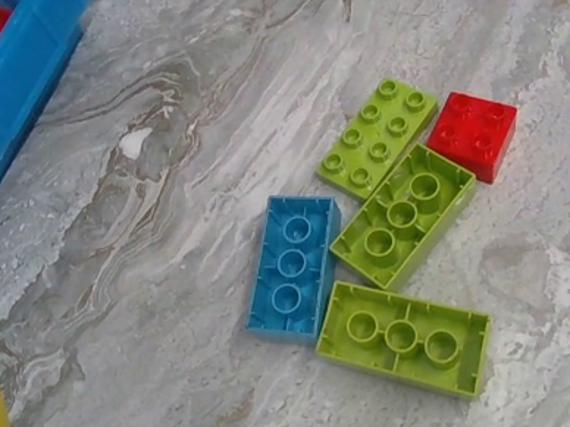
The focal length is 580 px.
Prompt: If detections are sorted by top-left-origin y in descending order, which comes first, the blue brick seen at (293, 264) or the square red brick seen at (473, 128)? Answer in JSON.
Response: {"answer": "the blue brick"}

Prompt: If a gradient fades the image to black at its bottom edge, which of the square red brick seen at (473, 128) or the blue brick seen at (293, 264) would be dimmed more? Answer in JSON.
Response: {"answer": "the blue brick"}

Prompt: Which would be the incorrect pick if the instruction was 'take the one on the left in this view', the square red brick seen at (473, 128) or the blue brick seen at (293, 264)? Answer in JSON.
Response: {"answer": "the square red brick"}

Prompt: Someone who gets it right says the square red brick seen at (473, 128) is on which side of the gripper in the camera view, left or right? Answer in JSON.
Response: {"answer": "right"}

